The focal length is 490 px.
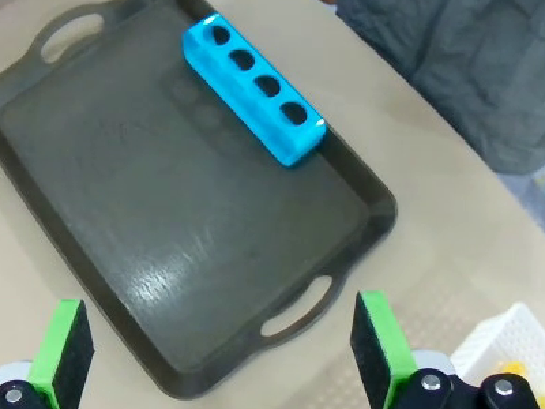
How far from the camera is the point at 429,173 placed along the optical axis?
1.736 feet

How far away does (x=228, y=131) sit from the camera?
0.506 m

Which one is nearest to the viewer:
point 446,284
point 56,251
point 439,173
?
point 56,251

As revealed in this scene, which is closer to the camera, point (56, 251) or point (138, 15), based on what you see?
point (56, 251)

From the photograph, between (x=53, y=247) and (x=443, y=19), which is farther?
(x=443, y=19)

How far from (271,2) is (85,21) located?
0.227 metres

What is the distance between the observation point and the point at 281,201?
0.494 metres

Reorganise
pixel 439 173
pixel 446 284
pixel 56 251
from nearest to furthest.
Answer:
pixel 56 251 < pixel 446 284 < pixel 439 173

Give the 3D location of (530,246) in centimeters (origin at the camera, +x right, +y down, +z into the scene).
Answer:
(30.0, 5.2, 52.1)

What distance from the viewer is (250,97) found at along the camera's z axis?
1.523ft

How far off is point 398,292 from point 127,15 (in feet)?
1.411

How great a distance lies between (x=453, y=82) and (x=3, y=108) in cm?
52.3

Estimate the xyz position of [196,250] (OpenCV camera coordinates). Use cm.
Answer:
(-7.2, 4.4, 46.9)

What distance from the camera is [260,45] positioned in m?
0.547

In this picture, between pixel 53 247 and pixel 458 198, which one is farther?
pixel 458 198

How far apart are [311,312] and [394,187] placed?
0.170 meters

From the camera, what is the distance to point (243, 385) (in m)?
0.445

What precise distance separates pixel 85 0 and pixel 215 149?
0.847 ft

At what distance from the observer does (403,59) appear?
60.3 cm

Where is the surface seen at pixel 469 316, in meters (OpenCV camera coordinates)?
(0.209, 0.120, 0.489)

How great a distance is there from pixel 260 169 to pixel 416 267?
190mm

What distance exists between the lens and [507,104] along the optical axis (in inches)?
20.23

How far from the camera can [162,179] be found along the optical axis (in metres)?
0.484
